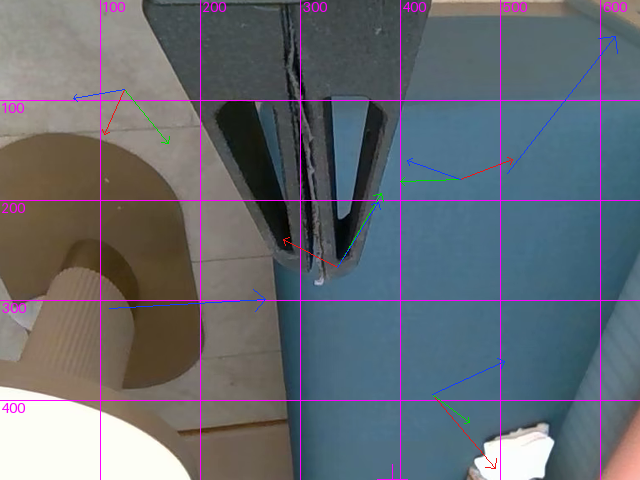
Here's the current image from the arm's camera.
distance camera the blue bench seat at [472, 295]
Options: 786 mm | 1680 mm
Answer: 786 mm
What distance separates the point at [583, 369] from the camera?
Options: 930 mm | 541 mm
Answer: 930 mm
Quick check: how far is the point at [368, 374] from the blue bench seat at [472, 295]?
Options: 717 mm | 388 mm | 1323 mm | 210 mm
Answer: 210 mm
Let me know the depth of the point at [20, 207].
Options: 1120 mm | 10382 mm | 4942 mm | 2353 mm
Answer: 1120 mm
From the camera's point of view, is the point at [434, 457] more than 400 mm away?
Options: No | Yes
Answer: Yes
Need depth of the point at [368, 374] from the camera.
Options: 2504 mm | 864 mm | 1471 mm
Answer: 864 mm
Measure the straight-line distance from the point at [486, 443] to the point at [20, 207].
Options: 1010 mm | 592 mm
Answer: 1010 mm
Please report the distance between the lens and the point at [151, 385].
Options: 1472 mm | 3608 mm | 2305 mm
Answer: 1472 mm
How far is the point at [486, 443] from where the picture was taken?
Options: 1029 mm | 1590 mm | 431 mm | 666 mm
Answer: 1029 mm
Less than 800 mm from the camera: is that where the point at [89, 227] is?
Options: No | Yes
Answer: No
